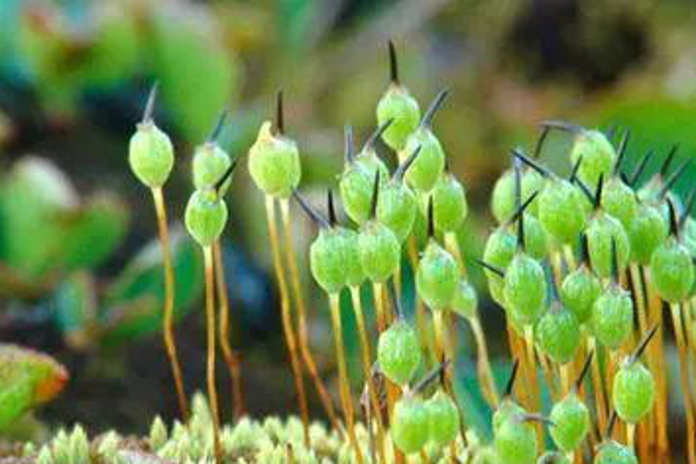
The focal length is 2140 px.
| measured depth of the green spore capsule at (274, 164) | 10 cm |
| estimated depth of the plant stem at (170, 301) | 10 cm |
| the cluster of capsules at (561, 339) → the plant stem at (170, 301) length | 2 cm |
